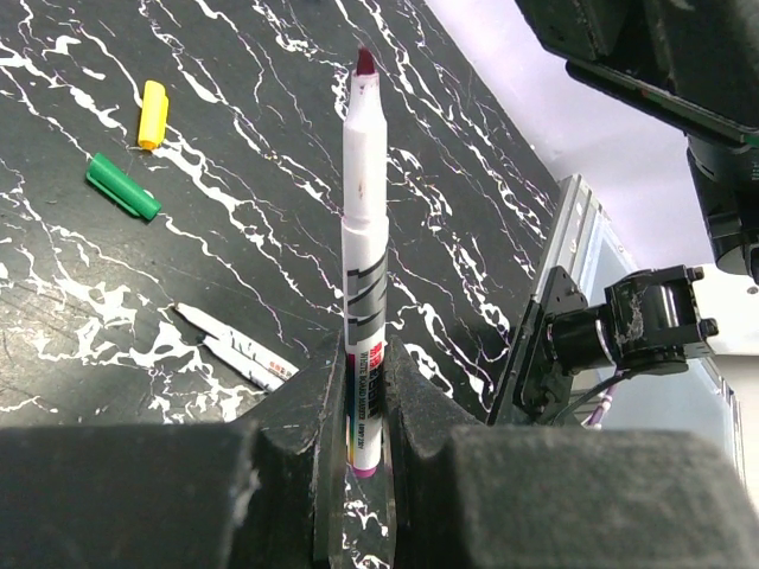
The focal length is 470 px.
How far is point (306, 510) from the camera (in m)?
0.059
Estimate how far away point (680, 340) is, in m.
0.370
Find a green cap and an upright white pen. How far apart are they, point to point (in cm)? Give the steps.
Green cap: at (122, 186), depth ≈ 24.9 cm
Upright white pen: at (364, 225), depth ≈ 9.4 cm
Gap across the image ≈ 13.9 cm
Depth gap = 24.9 - 9.4 = 15.5 cm
Straight-line distance = √(gap across the image² + depth gap²) = √(13.9² + 15.5²) = 20.8 cm
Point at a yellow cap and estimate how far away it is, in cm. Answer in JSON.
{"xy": [152, 113], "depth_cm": 27.3}
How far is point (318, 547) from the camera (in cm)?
7.4
